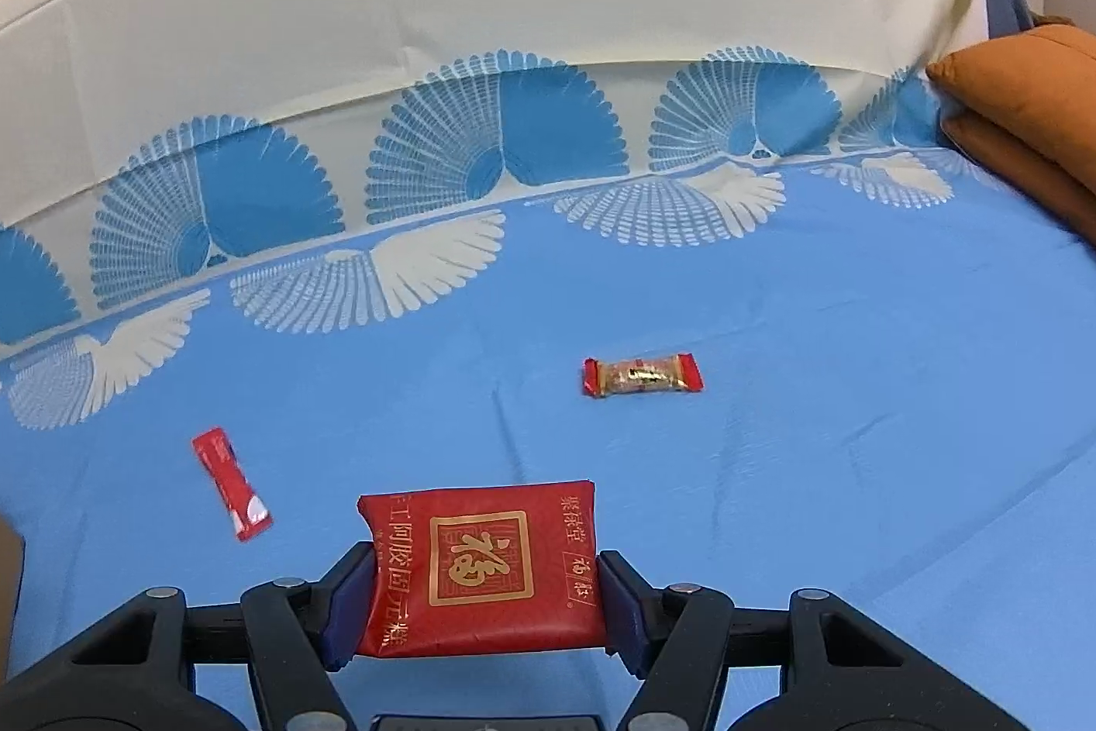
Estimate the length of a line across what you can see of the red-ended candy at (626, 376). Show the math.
Actual span ≈ 7.3 cm
Edge pixels: (582, 379), (699, 372)
Apparent span = sqrt((699 - 582)^2 + (379 - 372)^2) = 117 px
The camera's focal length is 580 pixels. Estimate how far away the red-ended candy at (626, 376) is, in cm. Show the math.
Depth = focal length * actual span / apparent span = 580 * 7.3 / 117 = 36.2 cm
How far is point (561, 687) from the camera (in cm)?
22.4
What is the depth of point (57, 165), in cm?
41.0
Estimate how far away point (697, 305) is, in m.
0.394
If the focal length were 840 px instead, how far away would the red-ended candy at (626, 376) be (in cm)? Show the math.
Depth = focal length * actual span / apparent span = 840 * 7.3 / 117 = 52.4 cm
